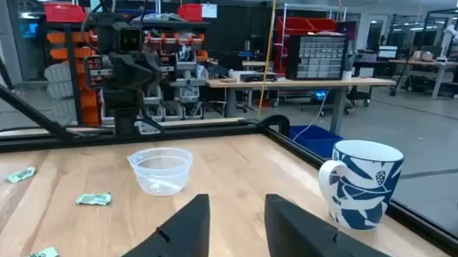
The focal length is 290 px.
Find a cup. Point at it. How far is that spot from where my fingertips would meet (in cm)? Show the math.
Where the fingertips would meet: at (236, 205), depth ≈ 10.9 cm
Cup: at (360, 175), depth ≈ 36.3 cm
Forward = object depth - fingertip depth = 36.3 - 10.9 = 25.4 cm
Right of the fingertips ≈ 18.0 cm
Down from the fingertips ≈ 0.6 cm
Straight-line distance = sqrt(forward^2 + right^2 + down^2) = sqrt(25.4^2 + 18.0^2 + 0.6^2) = 31.1 cm
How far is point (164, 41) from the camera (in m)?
2.049
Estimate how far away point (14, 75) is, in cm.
465.6
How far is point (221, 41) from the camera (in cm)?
398.2
